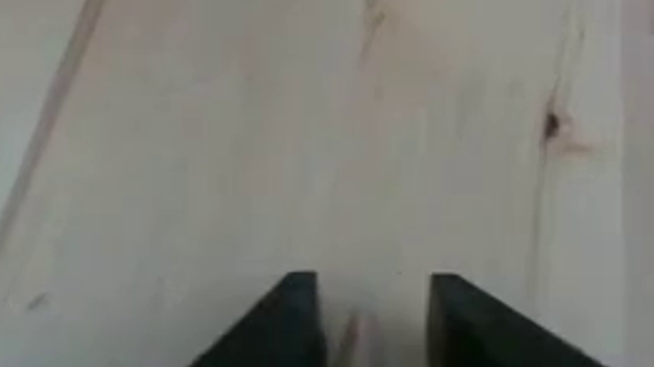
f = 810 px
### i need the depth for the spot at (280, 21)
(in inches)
5.1 in

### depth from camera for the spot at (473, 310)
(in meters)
0.093 m

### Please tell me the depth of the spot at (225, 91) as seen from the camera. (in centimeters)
12.3 cm

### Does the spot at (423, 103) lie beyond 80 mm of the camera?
yes

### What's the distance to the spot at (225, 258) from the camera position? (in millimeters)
110 mm

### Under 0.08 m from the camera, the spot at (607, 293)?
no

